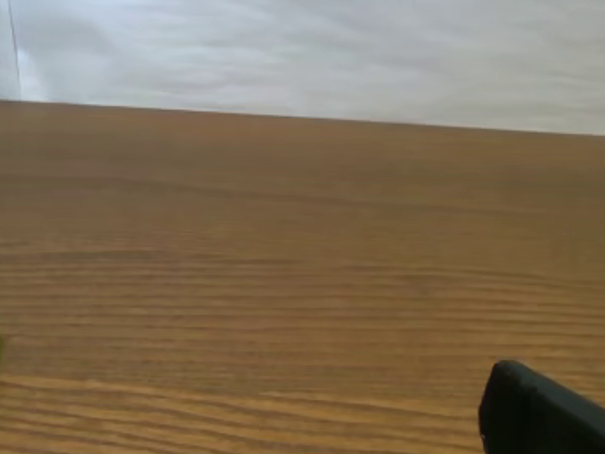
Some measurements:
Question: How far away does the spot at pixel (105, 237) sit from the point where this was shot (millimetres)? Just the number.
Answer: 409

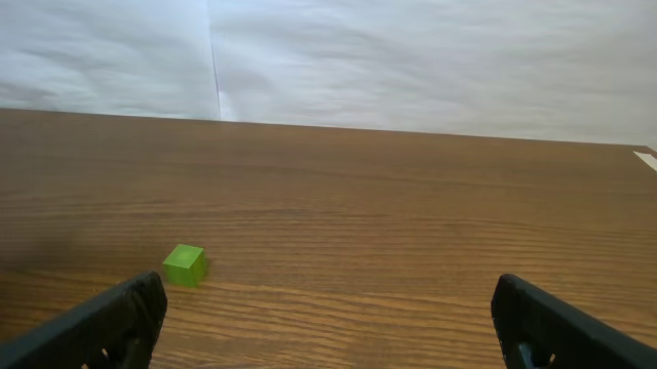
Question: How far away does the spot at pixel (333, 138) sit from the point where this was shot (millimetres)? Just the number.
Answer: 591

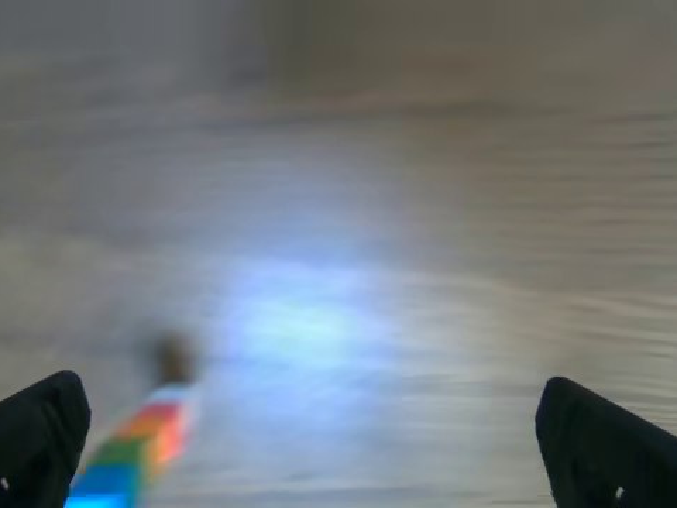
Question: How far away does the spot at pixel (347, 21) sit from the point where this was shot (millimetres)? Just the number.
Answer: 289

